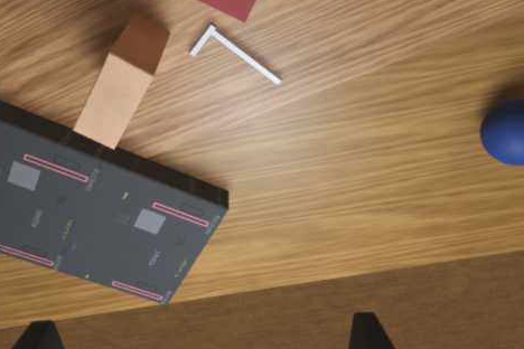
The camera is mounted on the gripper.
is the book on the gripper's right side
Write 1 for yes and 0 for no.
0

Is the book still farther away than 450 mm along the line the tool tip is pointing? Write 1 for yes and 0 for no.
0

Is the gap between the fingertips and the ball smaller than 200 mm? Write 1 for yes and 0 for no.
0

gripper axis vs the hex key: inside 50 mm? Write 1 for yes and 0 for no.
1

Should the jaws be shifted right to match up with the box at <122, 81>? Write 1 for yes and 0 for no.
0

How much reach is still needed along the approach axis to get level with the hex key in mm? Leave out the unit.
276

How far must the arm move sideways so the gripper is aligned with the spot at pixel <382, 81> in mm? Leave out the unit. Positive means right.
132

